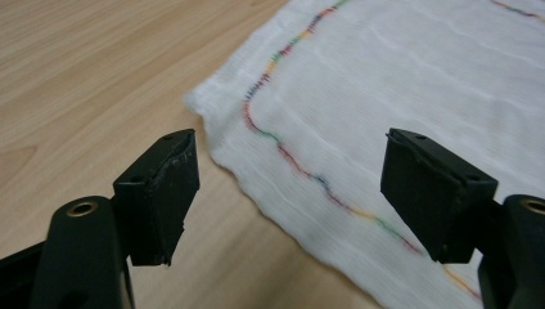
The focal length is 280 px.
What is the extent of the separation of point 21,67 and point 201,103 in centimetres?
12.1

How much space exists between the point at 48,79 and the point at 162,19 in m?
0.09

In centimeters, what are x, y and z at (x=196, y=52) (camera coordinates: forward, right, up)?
(19.0, -5.2, 7.0)

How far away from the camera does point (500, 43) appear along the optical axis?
8.03 inches

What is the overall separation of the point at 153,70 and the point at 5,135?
0.09 meters

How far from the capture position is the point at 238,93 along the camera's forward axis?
17.3 cm

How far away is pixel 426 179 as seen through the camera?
8.1 cm

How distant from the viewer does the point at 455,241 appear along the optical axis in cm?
7.3

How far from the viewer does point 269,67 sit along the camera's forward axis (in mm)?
185

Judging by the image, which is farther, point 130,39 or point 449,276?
point 130,39

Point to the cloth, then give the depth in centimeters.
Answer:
(397,83), 18.1 centimeters

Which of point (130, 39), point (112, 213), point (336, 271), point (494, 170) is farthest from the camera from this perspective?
point (130, 39)

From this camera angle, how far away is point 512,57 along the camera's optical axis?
197 mm

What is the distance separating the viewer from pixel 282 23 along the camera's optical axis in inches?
8.18

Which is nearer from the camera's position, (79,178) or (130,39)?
(79,178)

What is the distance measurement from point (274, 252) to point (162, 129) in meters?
0.09

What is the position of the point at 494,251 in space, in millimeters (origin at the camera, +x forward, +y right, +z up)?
(67, 54, -23)

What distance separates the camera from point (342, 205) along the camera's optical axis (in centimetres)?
13.9
